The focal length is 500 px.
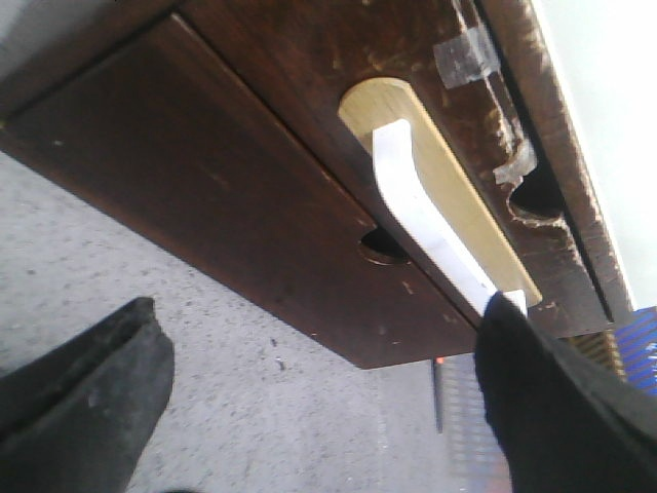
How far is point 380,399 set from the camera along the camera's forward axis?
451 mm

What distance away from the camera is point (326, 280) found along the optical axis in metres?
0.302

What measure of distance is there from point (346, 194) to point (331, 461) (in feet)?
0.735

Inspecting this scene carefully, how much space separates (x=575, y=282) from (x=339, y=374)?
19.2 cm

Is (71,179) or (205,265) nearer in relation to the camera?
(71,179)

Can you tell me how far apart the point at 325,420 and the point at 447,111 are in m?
0.263

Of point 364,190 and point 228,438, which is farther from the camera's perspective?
point 228,438

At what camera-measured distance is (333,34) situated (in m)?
0.167

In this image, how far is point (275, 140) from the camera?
8.10 inches

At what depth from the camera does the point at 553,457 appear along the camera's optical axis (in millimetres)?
78

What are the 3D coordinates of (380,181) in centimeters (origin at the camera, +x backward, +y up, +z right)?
(-18.6, 1.6, 1.9)

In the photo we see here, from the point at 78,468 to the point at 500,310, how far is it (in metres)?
0.077

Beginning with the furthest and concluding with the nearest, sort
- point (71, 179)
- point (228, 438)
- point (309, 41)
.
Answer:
point (228, 438) → point (71, 179) → point (309, 41)

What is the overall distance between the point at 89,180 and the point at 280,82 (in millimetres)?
109

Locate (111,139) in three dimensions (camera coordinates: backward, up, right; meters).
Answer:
(-0.210, 0.035, -0.090)

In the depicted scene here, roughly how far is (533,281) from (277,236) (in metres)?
0.153

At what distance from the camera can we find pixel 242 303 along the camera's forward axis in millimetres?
325

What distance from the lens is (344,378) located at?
0.407m

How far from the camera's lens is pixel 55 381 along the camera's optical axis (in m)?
0.072

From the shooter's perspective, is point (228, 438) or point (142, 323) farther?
point (228, 438)

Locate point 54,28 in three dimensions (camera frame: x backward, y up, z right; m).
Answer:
(-0.179, 0.069, -0.097)

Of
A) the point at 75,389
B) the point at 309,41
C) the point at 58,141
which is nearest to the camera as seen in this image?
the point at 75,389

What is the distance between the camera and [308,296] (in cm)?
32.0
